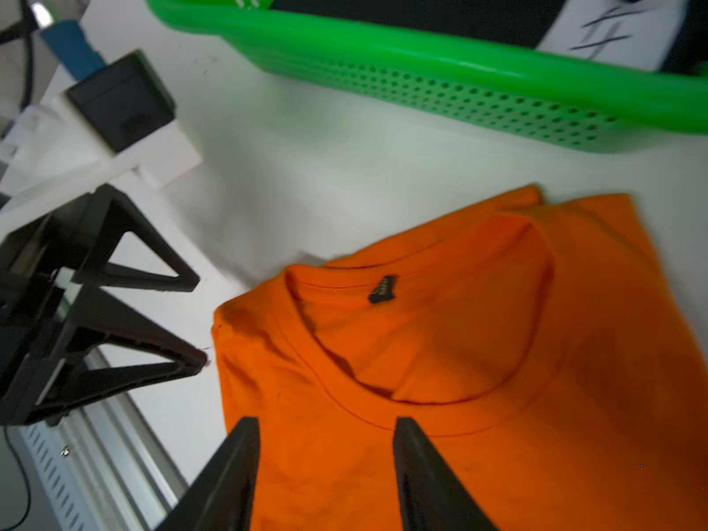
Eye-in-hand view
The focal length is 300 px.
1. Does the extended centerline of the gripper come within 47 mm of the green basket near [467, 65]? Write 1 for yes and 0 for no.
0
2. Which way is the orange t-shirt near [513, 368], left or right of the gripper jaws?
right
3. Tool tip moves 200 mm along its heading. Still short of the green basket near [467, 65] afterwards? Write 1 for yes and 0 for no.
0
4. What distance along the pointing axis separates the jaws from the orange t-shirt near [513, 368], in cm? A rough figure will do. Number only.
6
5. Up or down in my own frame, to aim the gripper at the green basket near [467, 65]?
up
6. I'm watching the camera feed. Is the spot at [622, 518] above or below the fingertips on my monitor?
below
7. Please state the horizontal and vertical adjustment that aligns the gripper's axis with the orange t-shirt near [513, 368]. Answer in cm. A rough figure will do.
10 right, 3 down
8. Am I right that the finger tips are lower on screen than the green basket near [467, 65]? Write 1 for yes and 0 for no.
1
